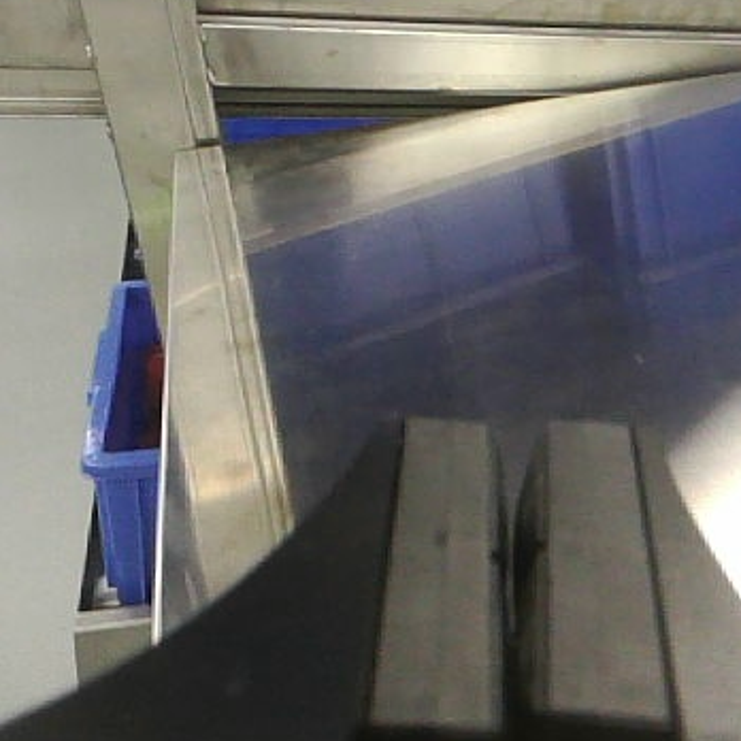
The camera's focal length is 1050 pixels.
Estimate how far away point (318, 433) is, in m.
0.365
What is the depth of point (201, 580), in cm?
32.3
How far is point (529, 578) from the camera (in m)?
0.089
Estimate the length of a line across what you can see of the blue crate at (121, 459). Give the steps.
True size ≈ 31.8 cm
Edges: (121, 284), (121, 601)
Apparent size = 601 - 284 = 317 px
